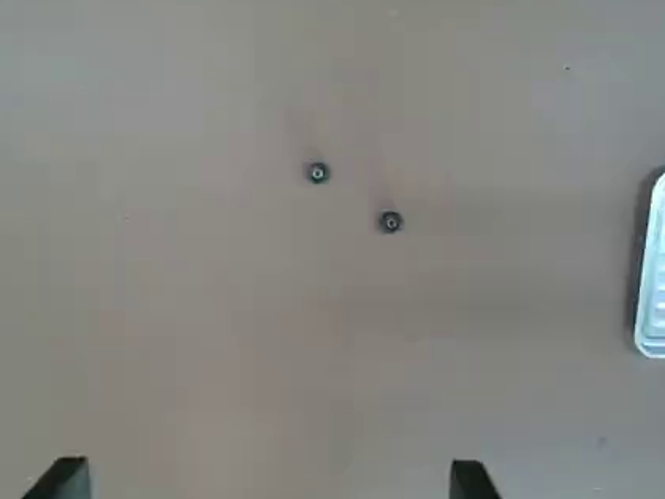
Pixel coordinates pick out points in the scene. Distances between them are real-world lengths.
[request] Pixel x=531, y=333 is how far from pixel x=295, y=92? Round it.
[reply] Around 34 centimetres
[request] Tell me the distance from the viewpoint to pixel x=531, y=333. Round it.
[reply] Around 65 centimetres
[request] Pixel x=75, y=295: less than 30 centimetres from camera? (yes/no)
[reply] No
